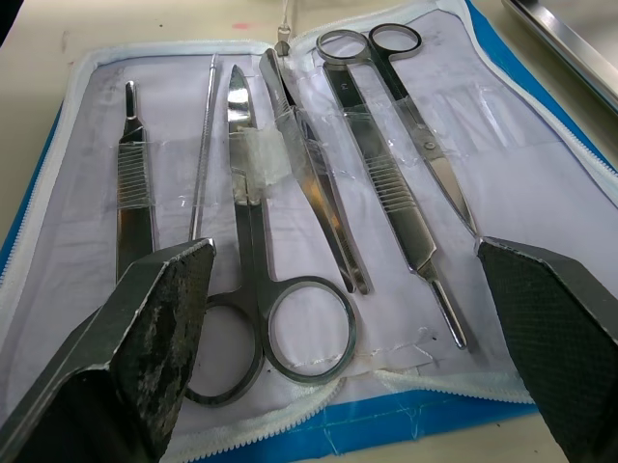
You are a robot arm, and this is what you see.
What distance is the surface at (61, 253) from the camera at in centimetres?
I'd estimate 10.5cm.

Am I right that the thin probe @ (203, 156) is closer to the camera than the surface at (373, 322), or not?
no

depth from camera for the surface at (423, 73)
(Unit: centimetres)
Around 15.6cm.

Distance of the surface at (315, 294) from the lens in centimetres?
Roughly 10.2cm.

What depth would a depth sensor at the camera report for the surface at (385, 184) in centimetres?
That's 12.0cm.

